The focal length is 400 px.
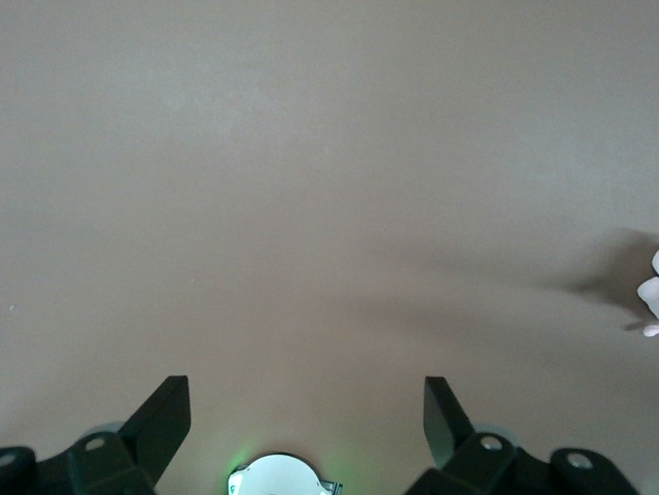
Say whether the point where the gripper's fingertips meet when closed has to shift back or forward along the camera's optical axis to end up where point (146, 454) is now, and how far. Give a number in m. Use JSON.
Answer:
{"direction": "back", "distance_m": 0.046}

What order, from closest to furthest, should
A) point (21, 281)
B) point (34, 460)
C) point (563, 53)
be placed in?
point (34, 460) → point (563, 53) → point (21, 281)

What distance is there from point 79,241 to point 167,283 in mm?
154

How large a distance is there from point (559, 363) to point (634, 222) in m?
0.243

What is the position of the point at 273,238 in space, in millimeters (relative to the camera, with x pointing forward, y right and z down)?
(618, -91, -20)

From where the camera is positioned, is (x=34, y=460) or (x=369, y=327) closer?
(x=34, y=460)

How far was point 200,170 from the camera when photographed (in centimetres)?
60.3

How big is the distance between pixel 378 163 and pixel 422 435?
0.457 meters

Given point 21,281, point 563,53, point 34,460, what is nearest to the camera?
point 34,460

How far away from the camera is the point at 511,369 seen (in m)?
0.641

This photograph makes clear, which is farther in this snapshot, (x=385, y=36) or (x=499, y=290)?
(x=499, y=290)

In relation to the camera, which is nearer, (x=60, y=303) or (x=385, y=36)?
(x=385, y=36)

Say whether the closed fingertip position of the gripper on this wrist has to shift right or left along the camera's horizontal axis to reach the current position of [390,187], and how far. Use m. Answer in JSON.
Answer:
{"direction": "right", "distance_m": 0.097}

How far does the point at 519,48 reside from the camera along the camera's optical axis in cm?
54.8

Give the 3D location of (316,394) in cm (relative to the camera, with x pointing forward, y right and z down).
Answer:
(66.7, -2.6, 23.8)

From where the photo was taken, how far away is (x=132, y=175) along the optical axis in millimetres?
610

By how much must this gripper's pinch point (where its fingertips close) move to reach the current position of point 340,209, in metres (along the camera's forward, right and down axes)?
(0.439, 0.022, -0.126)

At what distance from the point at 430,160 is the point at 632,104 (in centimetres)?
28.8

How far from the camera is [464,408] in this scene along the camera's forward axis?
659mm

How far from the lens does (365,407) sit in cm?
66.7

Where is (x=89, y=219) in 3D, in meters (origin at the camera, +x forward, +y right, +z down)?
(0.627, -0.385, -0.052)

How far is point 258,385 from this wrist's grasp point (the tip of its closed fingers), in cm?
54.2

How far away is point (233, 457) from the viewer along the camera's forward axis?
70.0cm

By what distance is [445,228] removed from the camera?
0.601 metres

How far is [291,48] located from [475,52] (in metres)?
0.257

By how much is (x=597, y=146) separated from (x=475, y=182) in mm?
178

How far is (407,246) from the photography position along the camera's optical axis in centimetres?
60.9
